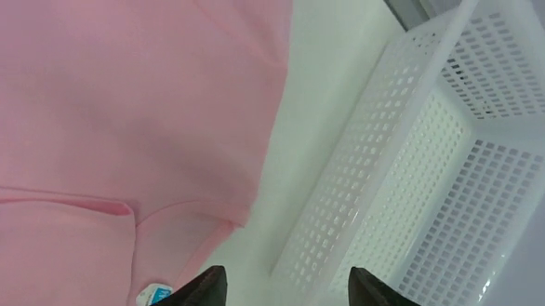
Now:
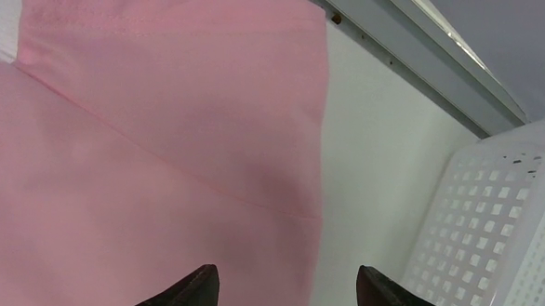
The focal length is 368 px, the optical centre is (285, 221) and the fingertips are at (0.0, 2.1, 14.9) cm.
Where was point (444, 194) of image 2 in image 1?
[375, 79]
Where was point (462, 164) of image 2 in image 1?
[390, 53]
